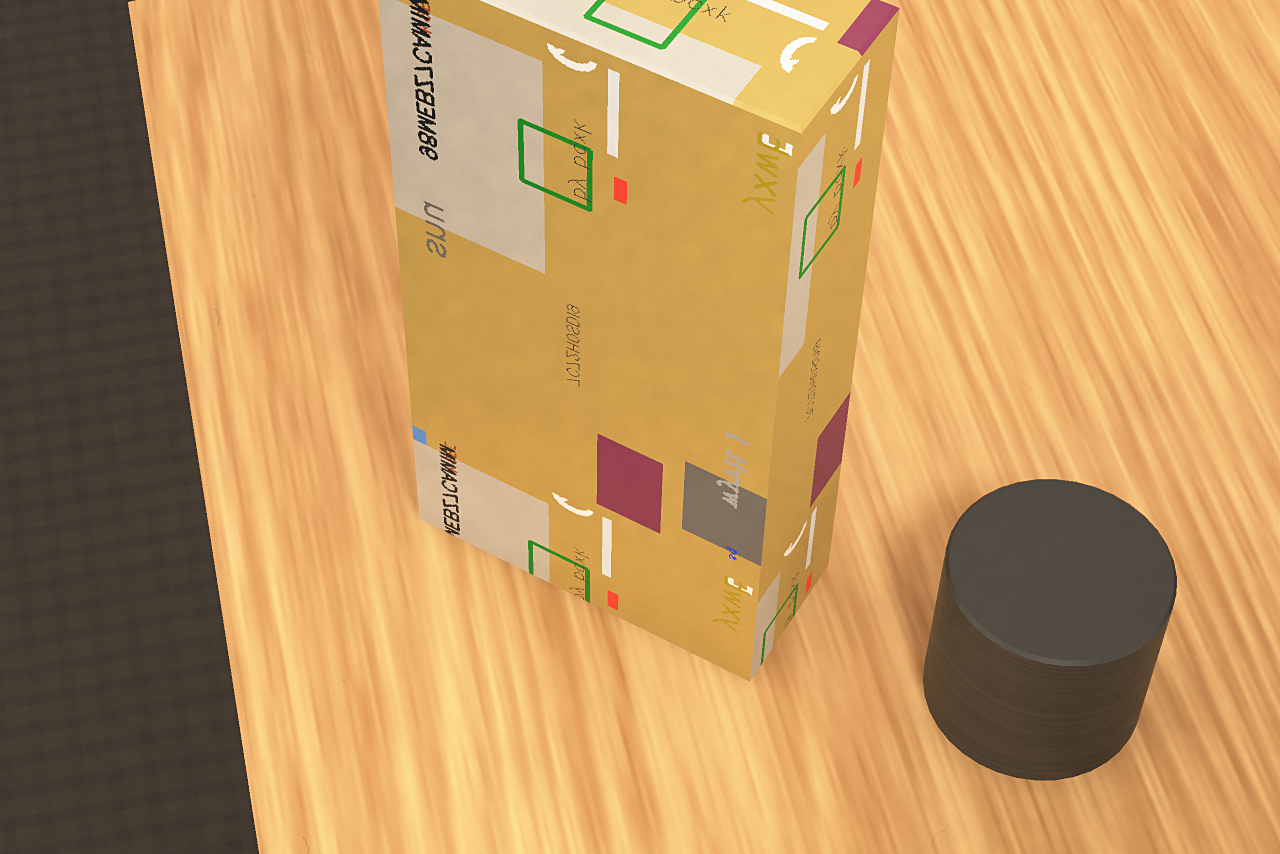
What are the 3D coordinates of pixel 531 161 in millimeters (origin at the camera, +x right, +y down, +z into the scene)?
(-20, -49, 473)

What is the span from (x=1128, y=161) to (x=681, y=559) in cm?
19.7

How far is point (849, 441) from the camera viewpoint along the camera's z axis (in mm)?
602

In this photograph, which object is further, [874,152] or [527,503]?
[527,503]

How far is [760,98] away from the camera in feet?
1.423

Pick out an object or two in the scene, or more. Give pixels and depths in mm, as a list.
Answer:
- cylinder (1047, 628): 515 mm

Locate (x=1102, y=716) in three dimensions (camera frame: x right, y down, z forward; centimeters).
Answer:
(9.5, 6.0, 52.8)

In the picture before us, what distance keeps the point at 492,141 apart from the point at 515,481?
100mm

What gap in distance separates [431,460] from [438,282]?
61mm

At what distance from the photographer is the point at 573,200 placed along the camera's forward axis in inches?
18.67

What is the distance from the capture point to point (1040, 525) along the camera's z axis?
53.1cm

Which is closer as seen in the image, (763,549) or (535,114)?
(535,114)

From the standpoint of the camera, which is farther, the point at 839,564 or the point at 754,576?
the point at 839,564

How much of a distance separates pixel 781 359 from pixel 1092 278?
18.5 cm

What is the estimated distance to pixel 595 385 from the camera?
511 mm

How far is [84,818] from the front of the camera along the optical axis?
1.392 meters

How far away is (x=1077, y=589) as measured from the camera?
521 mm

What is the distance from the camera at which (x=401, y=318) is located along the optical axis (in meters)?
0.624
